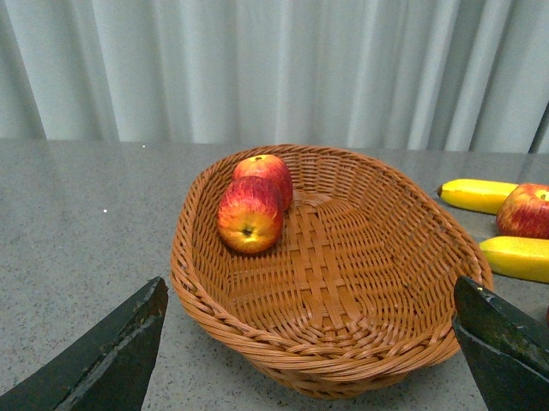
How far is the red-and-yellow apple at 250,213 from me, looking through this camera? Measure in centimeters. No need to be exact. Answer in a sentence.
Its depth is about 31cm.

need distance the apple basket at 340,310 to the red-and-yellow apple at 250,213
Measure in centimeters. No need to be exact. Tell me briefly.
About 11cm.

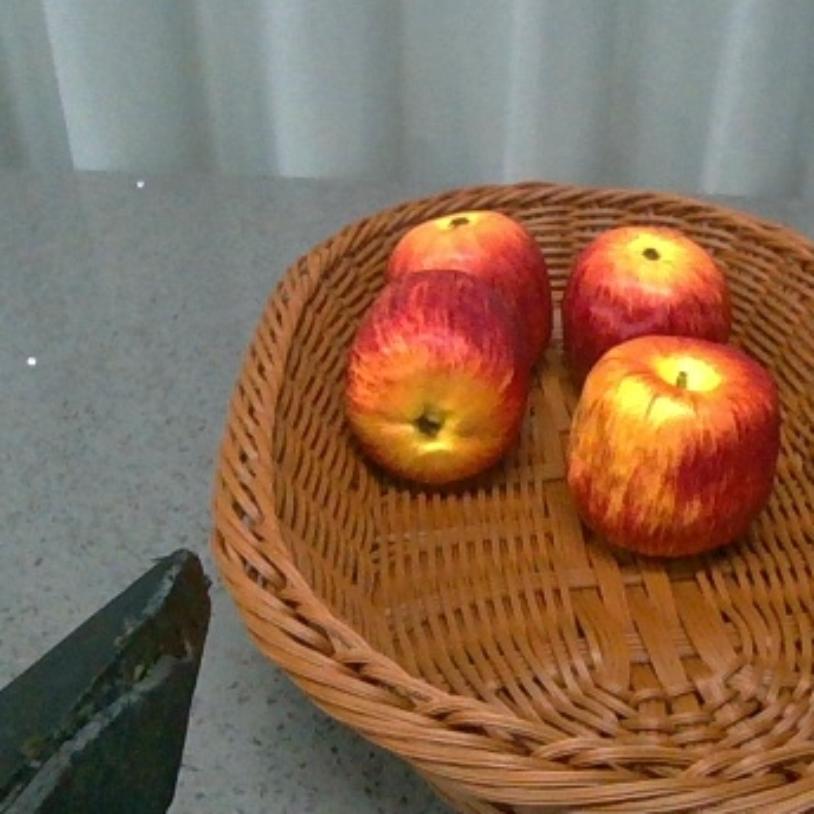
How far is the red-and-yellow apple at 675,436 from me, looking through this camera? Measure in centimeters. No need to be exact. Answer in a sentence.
Its depth is about 28cm.

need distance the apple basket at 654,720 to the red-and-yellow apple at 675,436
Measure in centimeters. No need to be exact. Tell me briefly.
About 8cm.

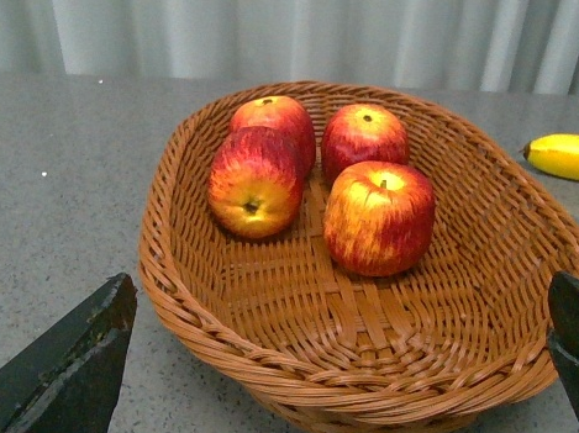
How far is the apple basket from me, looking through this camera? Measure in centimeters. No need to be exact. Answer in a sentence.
Its depth is about 25cm.

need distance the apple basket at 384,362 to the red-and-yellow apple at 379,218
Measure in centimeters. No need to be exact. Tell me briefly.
About 8cm.

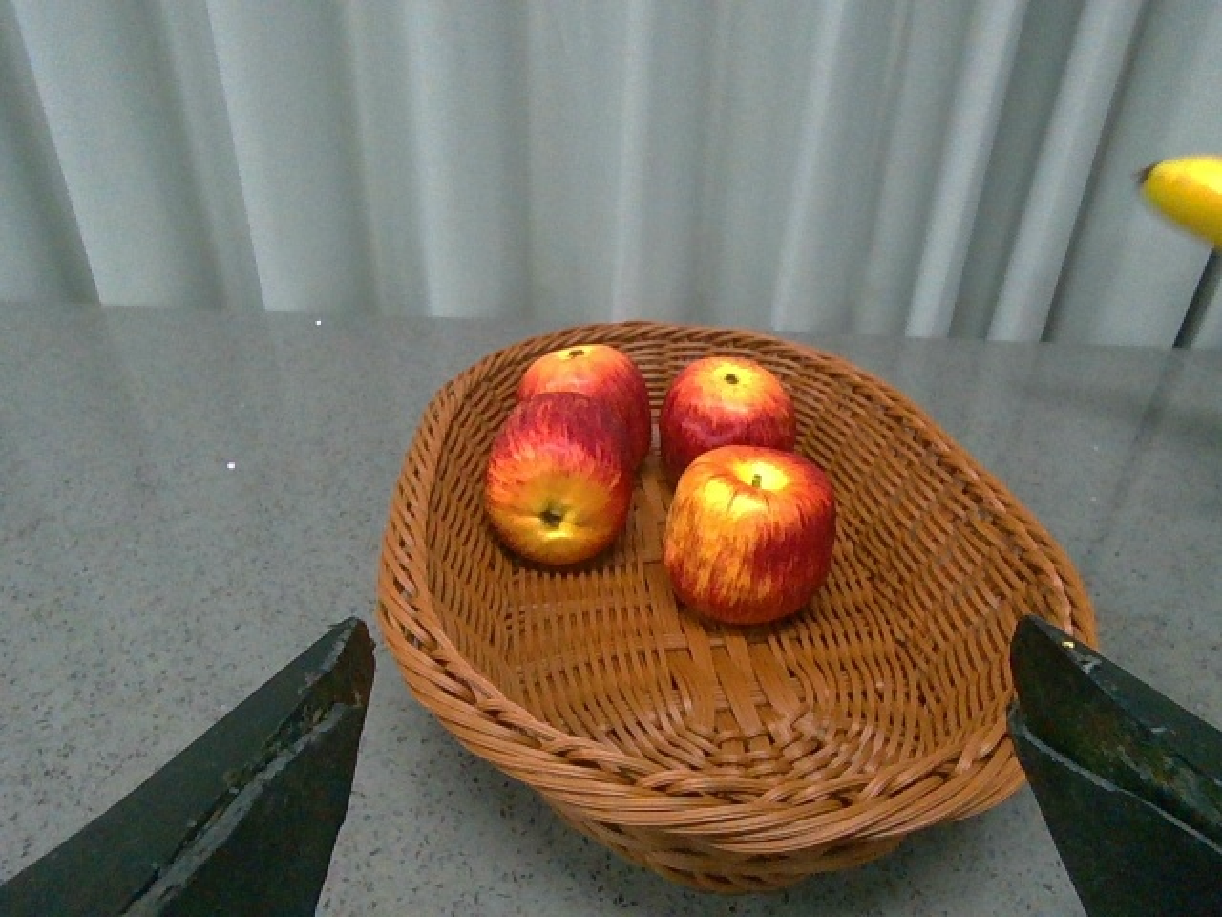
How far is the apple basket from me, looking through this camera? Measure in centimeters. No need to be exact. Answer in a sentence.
Its depth is about 25cm.

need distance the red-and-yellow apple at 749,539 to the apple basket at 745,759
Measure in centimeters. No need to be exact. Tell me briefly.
About 8cm.

